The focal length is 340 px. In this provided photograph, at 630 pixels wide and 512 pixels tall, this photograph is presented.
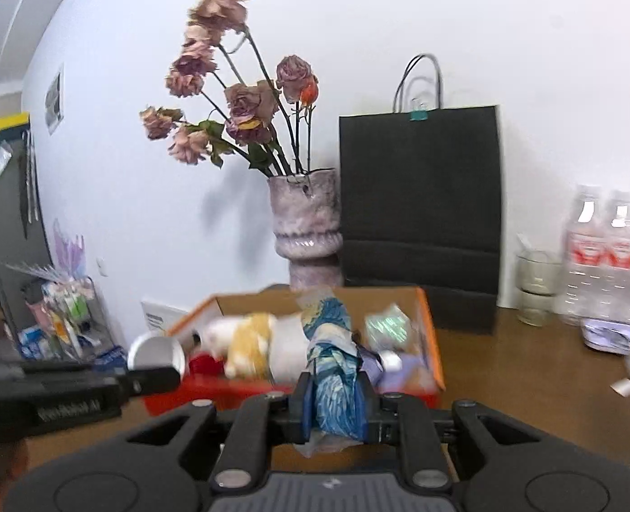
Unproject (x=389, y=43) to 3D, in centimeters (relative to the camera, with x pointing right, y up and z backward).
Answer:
(12.0, 37.2, -48.5)

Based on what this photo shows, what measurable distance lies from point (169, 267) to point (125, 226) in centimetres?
30.1

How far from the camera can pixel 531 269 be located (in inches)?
16.49

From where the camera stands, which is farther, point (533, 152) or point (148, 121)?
point (148, 121)

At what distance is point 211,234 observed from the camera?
85.9 centimetres

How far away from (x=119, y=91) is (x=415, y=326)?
3.906ft

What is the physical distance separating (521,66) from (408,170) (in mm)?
264

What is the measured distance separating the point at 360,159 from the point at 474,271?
0.229m

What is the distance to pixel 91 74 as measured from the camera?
3.371 ft

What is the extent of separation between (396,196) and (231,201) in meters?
0.454

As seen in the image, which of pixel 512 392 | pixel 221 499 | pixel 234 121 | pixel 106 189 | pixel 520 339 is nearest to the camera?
pixel 221 499

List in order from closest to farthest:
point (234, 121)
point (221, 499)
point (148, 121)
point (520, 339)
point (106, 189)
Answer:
1. point (221, 499)
2. point (520, 339)
3. point (234, 121)
4. point (148, 121)
5. point (106, 189)

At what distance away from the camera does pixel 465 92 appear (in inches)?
17.73

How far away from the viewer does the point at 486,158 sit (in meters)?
0.372

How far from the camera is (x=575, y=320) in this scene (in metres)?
0.401

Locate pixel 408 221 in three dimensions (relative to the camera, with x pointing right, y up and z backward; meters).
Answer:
(0.131, 0.051, -0.463)

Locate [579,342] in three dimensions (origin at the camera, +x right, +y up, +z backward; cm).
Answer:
(37.6, -11.0, -35.6)

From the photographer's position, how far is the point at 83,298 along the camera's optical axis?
52.95 inches

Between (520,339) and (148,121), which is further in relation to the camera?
(148,121)

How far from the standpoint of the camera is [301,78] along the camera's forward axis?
413 millimetres

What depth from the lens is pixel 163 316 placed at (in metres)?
1.125

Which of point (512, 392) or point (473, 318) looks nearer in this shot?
point (512, 392)

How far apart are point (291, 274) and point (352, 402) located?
1.651 feet
